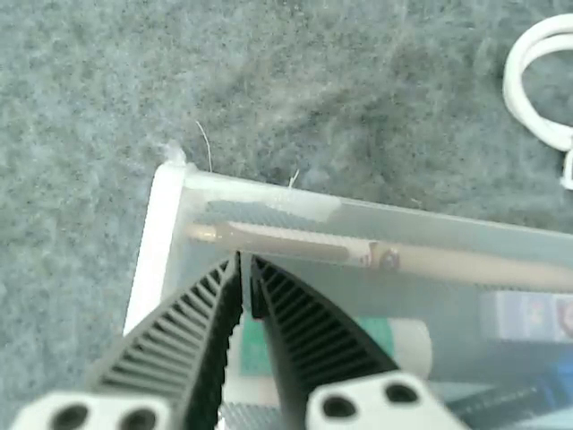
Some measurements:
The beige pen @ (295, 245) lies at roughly 15.0 centimetres from the camera.
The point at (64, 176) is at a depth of 17.0 centimetres.
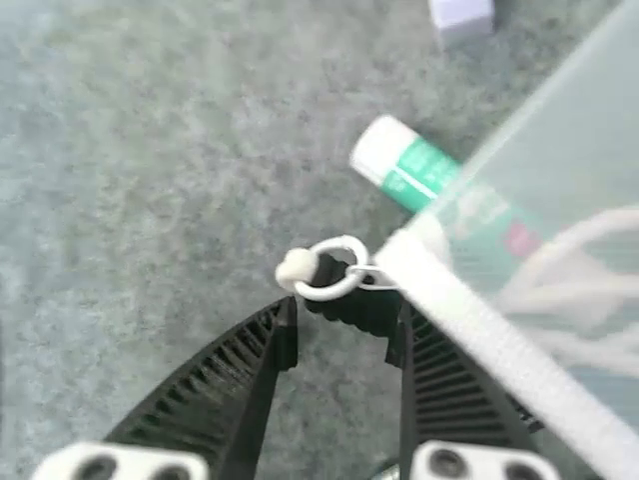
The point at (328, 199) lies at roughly 16.9 centimetres from the camera.
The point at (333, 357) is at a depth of 16.3 centimetres.
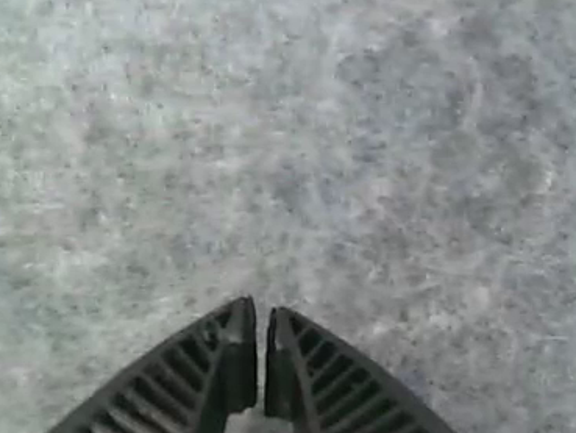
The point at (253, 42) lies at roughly 14.5 centimetres from the camera.
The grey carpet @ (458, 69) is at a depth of 14.4 centimetres.
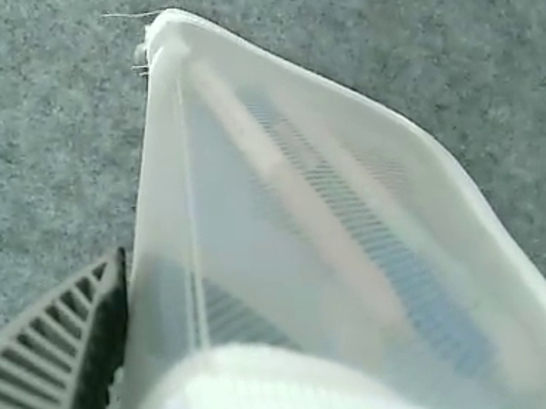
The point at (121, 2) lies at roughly 27.4 centimetres from the camera.
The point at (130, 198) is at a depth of 26.0 centimetres.
